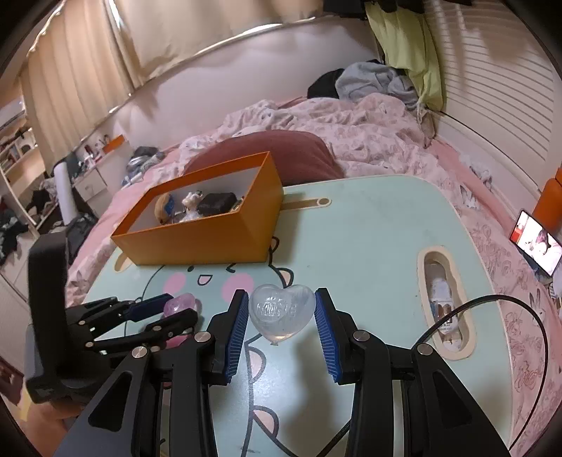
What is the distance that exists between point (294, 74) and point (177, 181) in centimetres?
110.4

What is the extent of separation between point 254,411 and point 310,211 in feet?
0.71

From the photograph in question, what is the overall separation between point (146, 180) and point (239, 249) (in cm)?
123.6

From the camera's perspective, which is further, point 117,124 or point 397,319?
point 117,124

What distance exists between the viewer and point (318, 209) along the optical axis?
255 mm

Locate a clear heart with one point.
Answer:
(281, 309)

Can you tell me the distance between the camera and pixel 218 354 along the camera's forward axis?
6.7cm

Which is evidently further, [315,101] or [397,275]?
[315,101]

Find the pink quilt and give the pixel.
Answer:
(351, 123)

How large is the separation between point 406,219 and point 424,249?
0.148 ft

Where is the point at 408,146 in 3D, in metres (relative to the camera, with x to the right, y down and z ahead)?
(0.319, -0.232, 0.431)

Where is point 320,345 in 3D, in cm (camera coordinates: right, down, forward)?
(2.9, 7.7, 14.2)

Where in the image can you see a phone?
(536, 242)

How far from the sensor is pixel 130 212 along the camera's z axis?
11.38 inches

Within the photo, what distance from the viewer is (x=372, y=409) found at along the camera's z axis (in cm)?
4.0

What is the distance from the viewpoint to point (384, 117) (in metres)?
0.60

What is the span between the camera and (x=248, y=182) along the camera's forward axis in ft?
0.95

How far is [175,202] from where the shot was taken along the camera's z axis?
0.34m

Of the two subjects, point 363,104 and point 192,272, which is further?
point 363,104

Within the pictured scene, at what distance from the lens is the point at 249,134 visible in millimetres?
372
